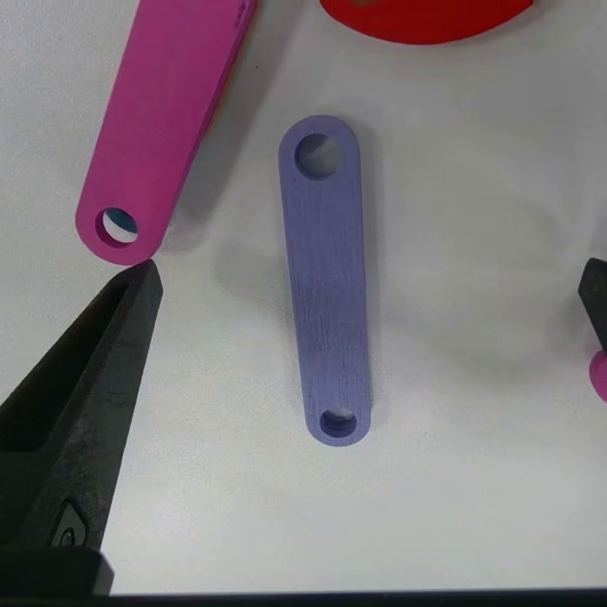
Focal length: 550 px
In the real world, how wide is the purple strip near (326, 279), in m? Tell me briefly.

The purple strip near (326, 279) is approximately 0.019m in width.

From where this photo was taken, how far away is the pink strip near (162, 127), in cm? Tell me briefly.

Looking through the camera, the pink strip near (162, 127) is about 11.4cm away.

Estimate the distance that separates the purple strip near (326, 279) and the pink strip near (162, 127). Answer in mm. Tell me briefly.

The purple strip near (326, 279) and the pink strip near (162, 127) are 50mm apart.

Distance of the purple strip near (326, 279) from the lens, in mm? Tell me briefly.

The purple strip near (326, 279) has a depth from the camera of 134mm.

